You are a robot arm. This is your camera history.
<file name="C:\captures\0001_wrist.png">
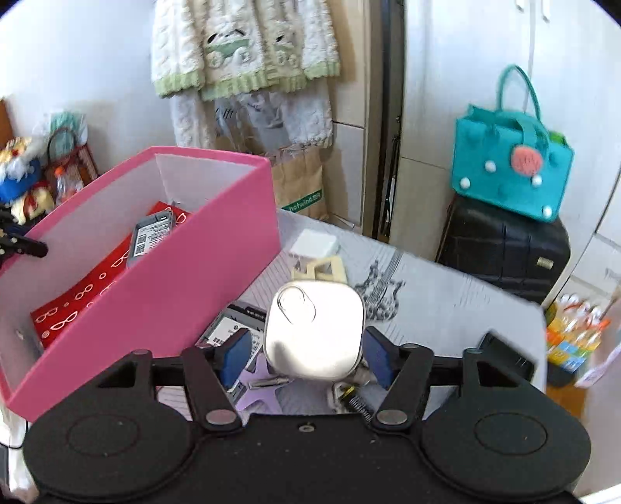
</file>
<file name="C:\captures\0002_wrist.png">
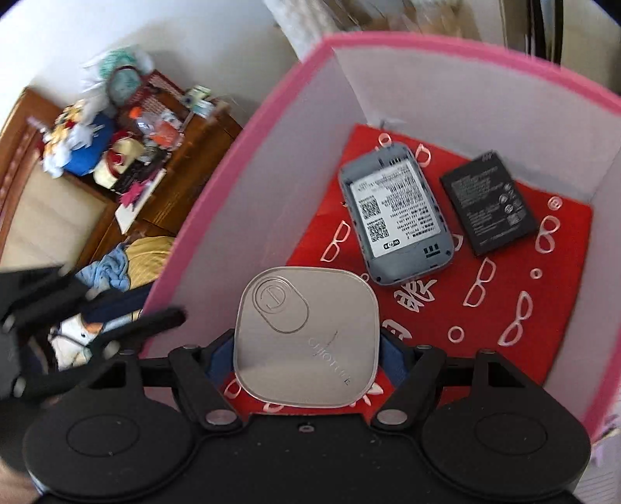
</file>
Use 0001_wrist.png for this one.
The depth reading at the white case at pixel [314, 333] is 20.7 cm.
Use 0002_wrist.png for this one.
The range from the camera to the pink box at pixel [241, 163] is 15.6 cm.
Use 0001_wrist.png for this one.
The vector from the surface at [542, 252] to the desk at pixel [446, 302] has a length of 52.3 cm.
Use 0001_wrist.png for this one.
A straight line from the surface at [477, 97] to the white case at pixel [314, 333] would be 78.8 cm long.
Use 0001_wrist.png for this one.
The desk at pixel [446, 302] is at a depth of 26.4 cm.
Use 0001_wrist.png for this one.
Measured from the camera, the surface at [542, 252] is 53.5 cm away.
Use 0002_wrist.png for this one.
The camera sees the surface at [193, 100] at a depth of 73.7 cm.
